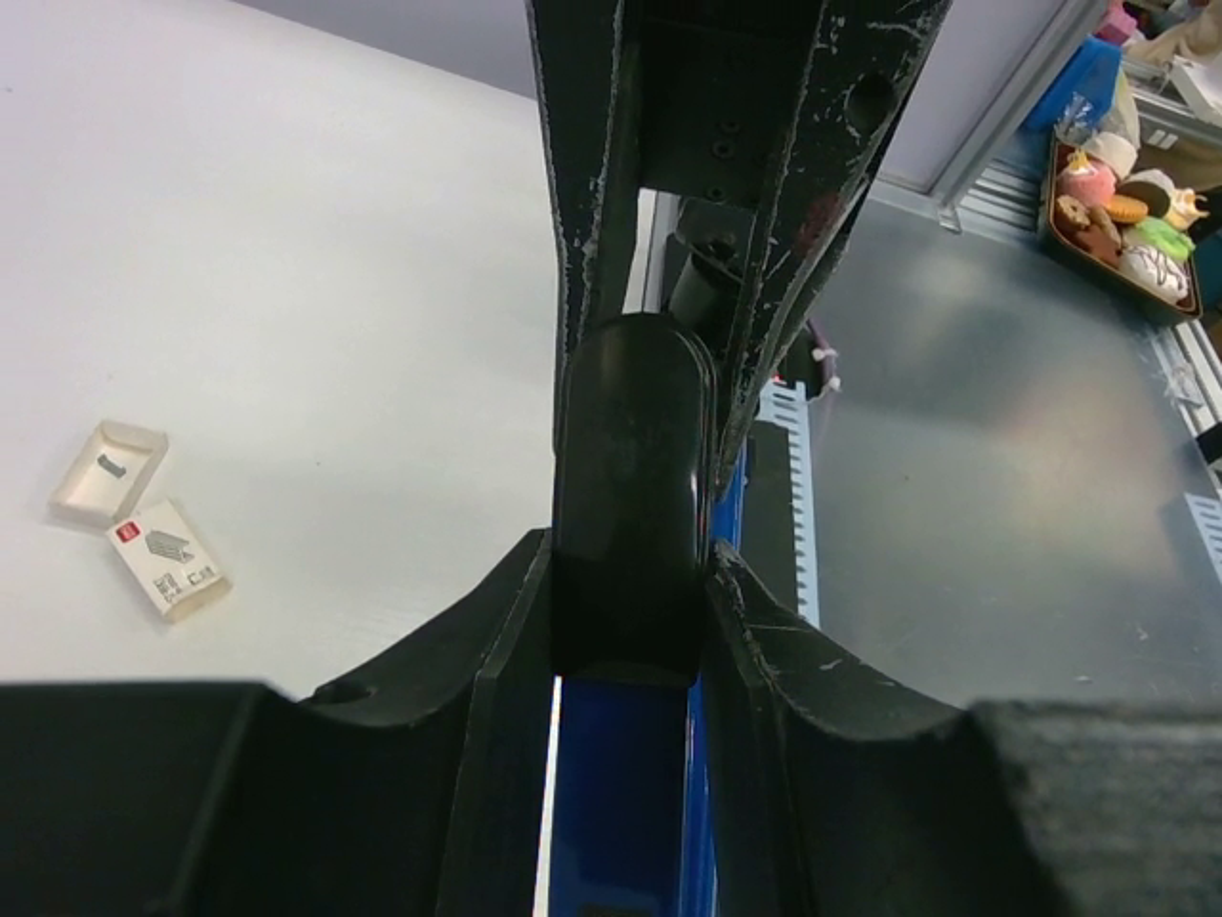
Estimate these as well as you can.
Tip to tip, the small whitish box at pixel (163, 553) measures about 5.4 centimetres.
